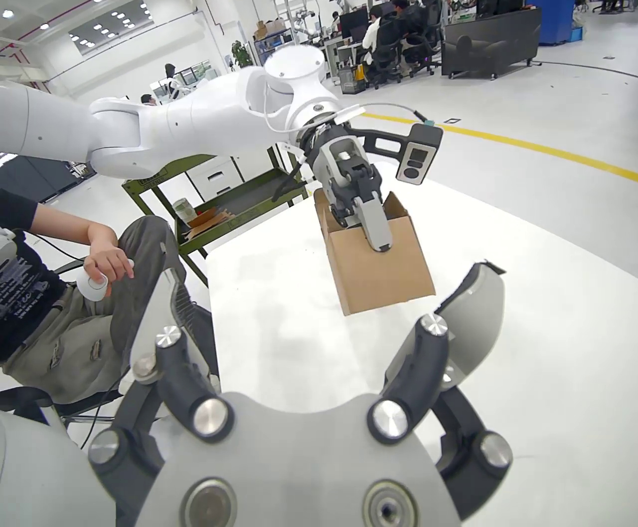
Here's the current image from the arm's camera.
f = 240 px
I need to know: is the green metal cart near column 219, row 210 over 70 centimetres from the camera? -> Yes
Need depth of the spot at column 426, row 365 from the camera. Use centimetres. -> It's about 6.6 centimetres away.
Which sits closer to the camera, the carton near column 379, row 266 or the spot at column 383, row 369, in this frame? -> The carton near column 379, row 266 sits closer.
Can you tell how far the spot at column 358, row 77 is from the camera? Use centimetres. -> 290.8 centimetres from the camera.
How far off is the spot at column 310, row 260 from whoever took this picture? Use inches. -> Depth: 20.2 inches.
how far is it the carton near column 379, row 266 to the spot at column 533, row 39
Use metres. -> Approximately 3.495 metres.
